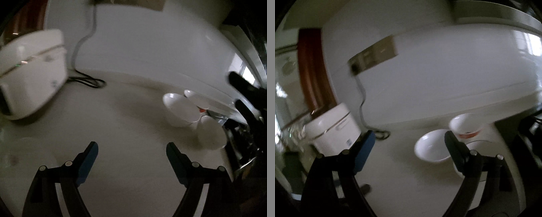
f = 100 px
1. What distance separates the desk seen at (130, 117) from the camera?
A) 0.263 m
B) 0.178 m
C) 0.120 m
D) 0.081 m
A
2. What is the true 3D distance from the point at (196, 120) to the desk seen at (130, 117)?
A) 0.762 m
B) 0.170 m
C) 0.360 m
B
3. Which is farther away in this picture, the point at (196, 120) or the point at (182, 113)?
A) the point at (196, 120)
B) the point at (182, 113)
B
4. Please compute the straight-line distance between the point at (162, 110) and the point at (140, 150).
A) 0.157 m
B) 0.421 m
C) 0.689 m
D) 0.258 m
A
